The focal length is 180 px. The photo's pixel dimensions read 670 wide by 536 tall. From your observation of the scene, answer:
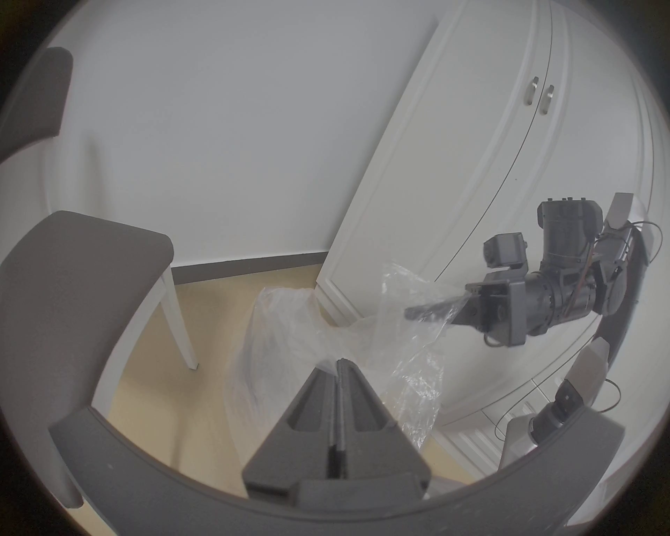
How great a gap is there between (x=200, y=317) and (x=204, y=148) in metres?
0.563

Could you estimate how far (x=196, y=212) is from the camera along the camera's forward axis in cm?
49.9

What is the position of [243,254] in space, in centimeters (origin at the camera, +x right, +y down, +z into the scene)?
(-40.2, -6.4, 73.7)

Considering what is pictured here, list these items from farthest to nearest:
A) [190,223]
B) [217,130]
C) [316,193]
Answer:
[316,193] > [190,223] > [217,130]

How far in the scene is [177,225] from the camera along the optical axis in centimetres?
47.6

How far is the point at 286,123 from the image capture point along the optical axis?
48.9 centimetres

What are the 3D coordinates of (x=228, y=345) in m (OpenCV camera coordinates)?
(-0.360, 0.259, 0.525)

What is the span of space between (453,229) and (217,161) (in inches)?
28.00

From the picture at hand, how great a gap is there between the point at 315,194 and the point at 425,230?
51.2 cm

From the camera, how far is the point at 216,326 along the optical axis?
55.6cm

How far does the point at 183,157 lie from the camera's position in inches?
14.54

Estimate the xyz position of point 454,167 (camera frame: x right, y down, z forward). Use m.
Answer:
(0.315, -0.268, 0.379)

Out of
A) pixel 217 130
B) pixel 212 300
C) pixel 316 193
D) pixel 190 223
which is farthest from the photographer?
pixel 316 193

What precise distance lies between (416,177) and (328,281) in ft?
1.723

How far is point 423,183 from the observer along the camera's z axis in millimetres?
448

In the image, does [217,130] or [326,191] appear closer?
[217,130]

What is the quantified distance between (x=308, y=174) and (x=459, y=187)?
1.804 ft

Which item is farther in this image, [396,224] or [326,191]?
[326,191]

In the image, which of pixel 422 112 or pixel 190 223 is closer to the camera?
pixel 422 112

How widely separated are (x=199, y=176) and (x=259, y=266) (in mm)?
489

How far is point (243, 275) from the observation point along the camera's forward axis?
800mm

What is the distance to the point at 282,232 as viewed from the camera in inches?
31.50

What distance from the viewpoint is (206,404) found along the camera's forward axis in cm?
35.4
